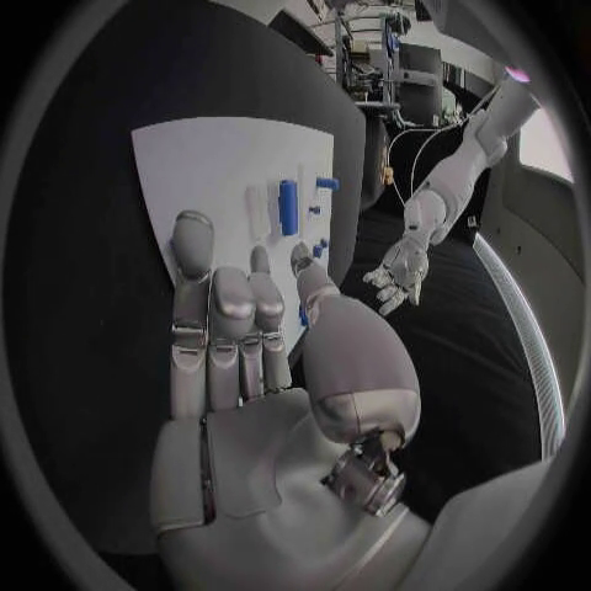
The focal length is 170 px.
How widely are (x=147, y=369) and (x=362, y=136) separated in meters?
0.82

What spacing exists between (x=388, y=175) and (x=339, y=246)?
1.82 m

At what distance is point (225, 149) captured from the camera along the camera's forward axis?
0.14 metres

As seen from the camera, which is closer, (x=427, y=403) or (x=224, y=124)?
(x=224, y=124)

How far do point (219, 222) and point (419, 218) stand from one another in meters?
0.39

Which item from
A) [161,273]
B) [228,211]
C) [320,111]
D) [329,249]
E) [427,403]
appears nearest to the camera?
[161,273]

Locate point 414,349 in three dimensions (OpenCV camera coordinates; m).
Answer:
(0.778, 0.272, 0.853)

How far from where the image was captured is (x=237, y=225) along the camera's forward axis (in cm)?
18.1

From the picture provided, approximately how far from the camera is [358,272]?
1.41 metres

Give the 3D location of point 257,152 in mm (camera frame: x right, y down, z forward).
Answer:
(-40, -139, 171)

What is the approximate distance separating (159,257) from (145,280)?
0.066 ft

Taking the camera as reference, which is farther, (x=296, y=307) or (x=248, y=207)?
(x=296, y=307)

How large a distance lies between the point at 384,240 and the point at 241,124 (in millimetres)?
2163

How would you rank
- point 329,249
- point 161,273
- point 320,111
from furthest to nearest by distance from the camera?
point 329,249 → point 320,111 → point 161,273

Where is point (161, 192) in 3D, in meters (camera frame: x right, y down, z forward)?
(-0.106, -0.068, 0.103)

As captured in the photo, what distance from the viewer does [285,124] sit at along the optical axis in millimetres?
191

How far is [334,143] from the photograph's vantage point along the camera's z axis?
1.088 feet

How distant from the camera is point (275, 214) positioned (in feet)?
0.75

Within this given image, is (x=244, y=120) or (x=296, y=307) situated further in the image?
(x=296, y=307)

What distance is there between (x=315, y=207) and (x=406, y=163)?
10.035 feet

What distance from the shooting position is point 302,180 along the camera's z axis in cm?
25.5

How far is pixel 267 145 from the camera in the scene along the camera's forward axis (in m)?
0.18

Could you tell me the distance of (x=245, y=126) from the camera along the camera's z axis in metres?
0.15
